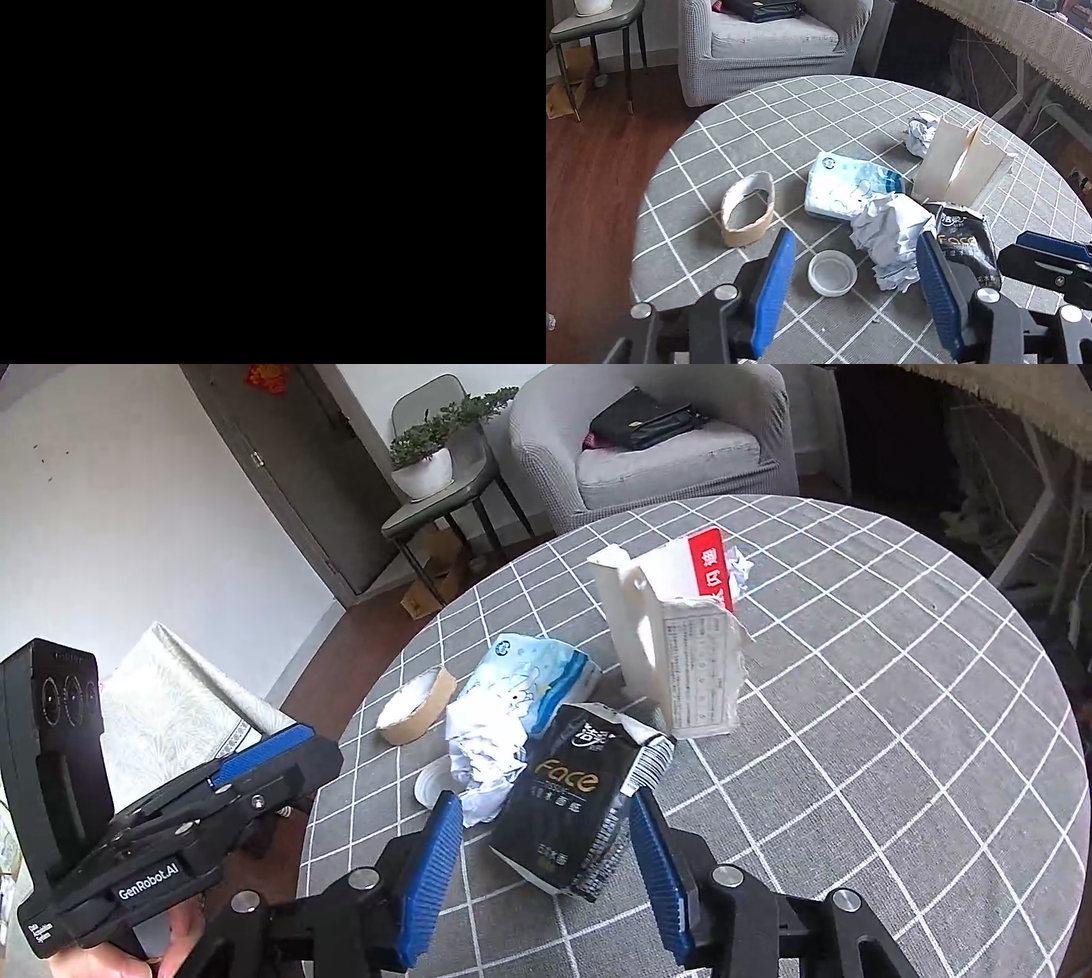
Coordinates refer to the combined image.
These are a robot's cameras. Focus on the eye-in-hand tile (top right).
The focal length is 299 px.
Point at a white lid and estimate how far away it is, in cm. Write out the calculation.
Location: (832, 272)
Endpoints: (814, 255), (849, 291)
Span in the image = sqrt((849 - 814)^2 + (291 - 255)^2) = 50 px
True span ≈ 3.3 cm
Depth = focal length * true span / span in the image = 299 * 3.3 / 50 = 19.7 cm
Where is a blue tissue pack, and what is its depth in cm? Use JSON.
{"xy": [851, 189], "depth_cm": 23.4}
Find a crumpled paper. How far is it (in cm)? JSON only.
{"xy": [892, 227], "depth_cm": 17.5}
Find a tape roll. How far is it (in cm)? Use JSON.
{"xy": [748, 210], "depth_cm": 21.2}
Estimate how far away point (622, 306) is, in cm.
49.7
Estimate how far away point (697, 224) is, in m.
0.19
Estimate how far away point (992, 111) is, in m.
1.46
